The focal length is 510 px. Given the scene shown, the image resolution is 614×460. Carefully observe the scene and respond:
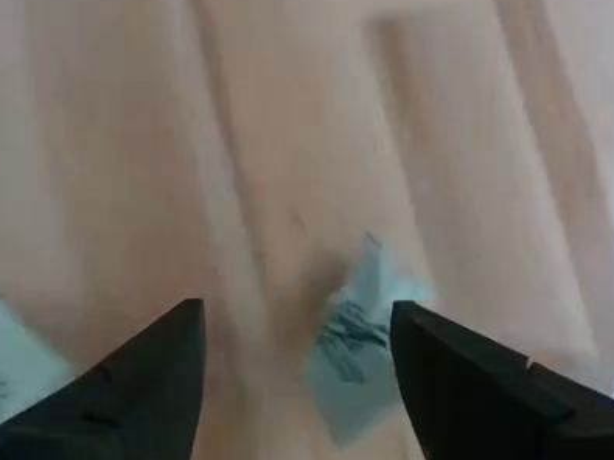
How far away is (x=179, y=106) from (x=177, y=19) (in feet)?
0.077

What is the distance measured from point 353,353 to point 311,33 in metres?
0.085

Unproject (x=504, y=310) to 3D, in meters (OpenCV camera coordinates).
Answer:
(0.053, 0.022, 0.144)

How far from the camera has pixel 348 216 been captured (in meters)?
0.135

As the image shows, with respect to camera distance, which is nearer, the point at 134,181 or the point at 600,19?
the point at 134,181

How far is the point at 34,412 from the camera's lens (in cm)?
5.8

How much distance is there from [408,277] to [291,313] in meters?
0.033

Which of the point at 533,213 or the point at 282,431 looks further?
the point at 533,213

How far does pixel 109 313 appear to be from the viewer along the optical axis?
118 mm

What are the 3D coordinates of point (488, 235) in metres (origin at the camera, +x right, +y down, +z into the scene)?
(0.050, 0.002, 0.145)

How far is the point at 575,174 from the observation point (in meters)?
0.153

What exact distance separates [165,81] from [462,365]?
0.097 meters

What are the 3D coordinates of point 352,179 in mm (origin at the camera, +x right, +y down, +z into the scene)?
(12, -13, 136)

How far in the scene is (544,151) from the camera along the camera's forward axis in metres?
0.152

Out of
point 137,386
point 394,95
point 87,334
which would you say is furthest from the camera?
point 394,95

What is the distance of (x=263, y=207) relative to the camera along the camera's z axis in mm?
130

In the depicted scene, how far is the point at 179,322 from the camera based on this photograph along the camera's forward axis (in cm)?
9.1

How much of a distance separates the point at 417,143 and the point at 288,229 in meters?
0.044

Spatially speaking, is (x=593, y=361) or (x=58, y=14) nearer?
(x=58, y=14)

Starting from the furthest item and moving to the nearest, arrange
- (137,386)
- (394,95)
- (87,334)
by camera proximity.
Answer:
(394,95)
(87,334)
(137,386)

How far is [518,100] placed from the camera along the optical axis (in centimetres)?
15.1

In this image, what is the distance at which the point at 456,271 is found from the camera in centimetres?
14.1
